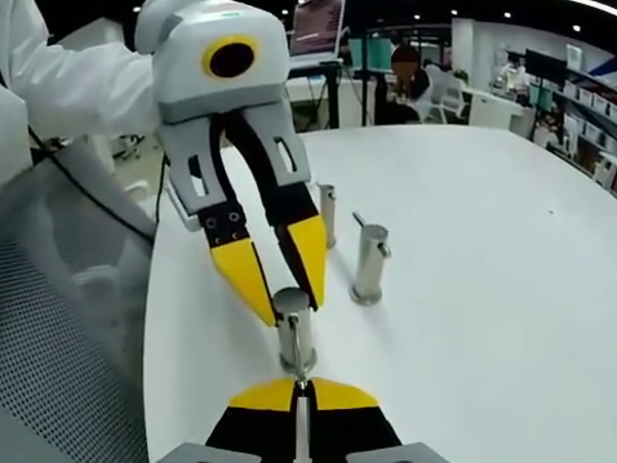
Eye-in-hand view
- depth order the spot at pixel (301, 174) vs the spot at pixel (167, 245) - farther: spot at pixel (167, 245)
- the spot at pixel (396, 221) z distance from camera (cm): 31
- range the spot at pixel (301, 174) to the spot at pixel (438, 213) (cm): 24
- range the spot at pixel (265, 75) to the spot at pixel (167, 245) (cm): 24
- more distant of the spot at pixel (145, 235) / the spot at pixel (265, 75): spot at pixel (145, 235)
- the spot at pixel (438, 213) z distance from camera (cm): 32
